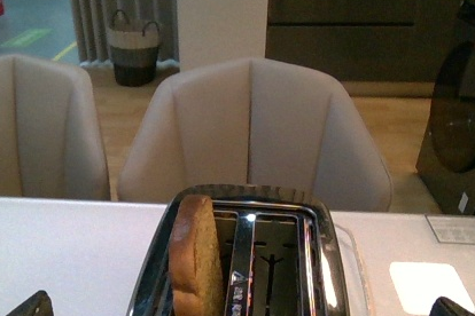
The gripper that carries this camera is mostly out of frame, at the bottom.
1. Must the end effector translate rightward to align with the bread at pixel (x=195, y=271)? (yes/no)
No
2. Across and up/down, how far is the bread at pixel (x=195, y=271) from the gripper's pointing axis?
1.3 centimeters to the left, then 12.1 centimeters down
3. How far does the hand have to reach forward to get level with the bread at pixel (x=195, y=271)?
Roughly 16.8 centimeters
